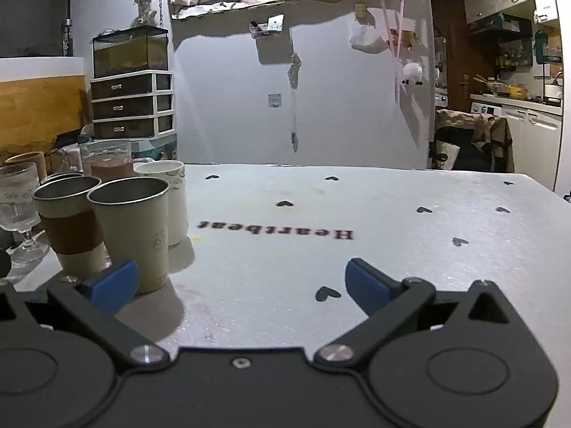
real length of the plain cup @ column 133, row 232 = 123 mm.
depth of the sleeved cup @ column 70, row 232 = 303 mm.
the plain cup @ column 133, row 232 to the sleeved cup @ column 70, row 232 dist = 84 mm.
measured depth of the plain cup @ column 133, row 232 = 283 mm.
